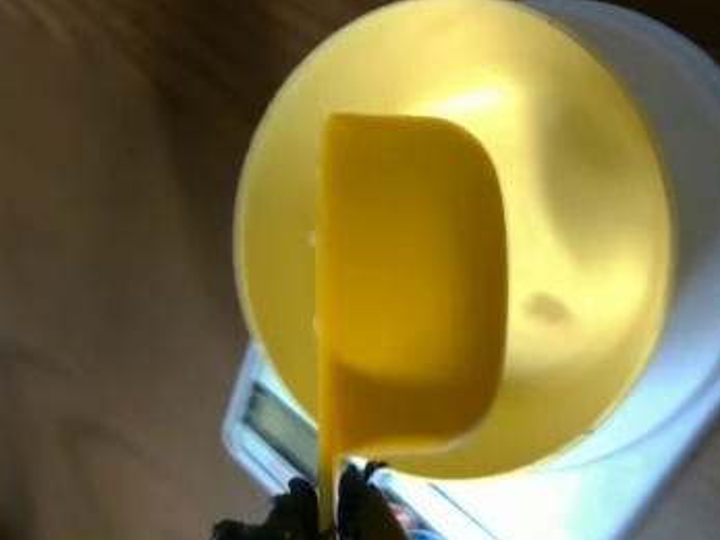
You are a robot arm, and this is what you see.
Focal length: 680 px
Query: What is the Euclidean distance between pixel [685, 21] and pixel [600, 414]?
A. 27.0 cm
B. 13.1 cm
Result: B
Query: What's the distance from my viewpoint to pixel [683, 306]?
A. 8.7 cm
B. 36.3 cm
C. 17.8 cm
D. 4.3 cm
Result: C
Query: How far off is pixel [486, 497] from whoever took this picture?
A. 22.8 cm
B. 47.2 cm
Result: A
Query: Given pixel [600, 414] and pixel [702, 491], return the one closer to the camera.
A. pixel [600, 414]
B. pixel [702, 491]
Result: A
